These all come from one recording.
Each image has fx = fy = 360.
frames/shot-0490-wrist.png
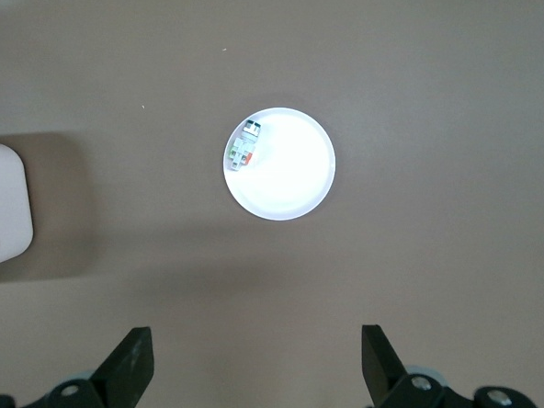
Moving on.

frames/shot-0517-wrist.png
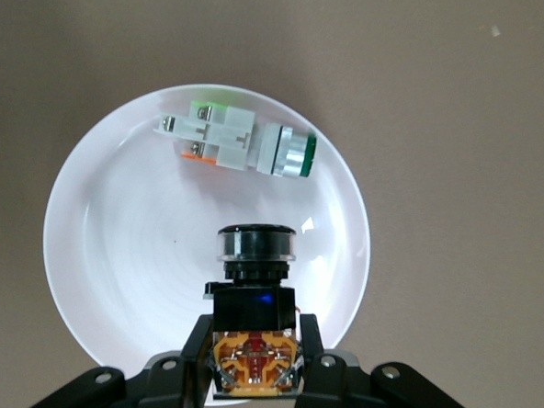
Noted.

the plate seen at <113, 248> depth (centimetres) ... 22
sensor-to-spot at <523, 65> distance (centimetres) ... 21
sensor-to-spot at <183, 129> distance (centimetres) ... 18
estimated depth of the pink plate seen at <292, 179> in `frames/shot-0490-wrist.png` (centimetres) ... 60
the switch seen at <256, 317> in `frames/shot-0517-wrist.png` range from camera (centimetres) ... 14
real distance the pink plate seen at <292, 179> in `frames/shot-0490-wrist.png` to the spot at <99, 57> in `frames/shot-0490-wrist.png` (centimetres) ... 38
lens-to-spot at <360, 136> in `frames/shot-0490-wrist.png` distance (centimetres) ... 59
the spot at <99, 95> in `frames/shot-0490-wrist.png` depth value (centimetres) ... 61
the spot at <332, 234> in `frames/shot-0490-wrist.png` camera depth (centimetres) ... 61
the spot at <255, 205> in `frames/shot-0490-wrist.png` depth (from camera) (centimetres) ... 60
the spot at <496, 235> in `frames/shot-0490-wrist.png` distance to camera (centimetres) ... 59
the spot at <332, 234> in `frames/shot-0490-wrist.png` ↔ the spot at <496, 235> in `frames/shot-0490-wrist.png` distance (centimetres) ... 28
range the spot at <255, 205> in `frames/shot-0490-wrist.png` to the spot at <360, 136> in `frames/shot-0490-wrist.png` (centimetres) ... 21
